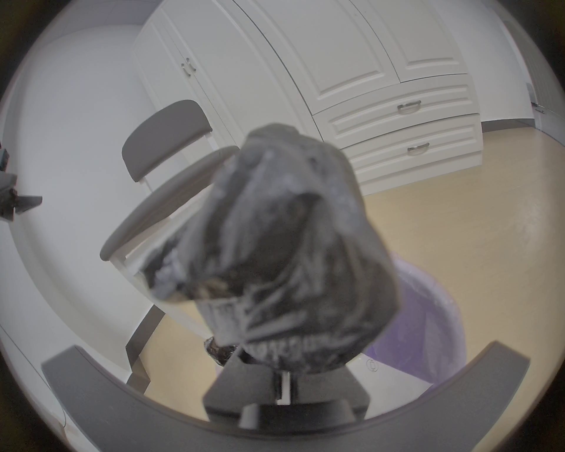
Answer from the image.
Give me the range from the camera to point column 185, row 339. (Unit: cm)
Close to 48 centimetres.

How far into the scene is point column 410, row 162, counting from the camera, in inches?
Close to 21 inches.

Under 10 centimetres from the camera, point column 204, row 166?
No.

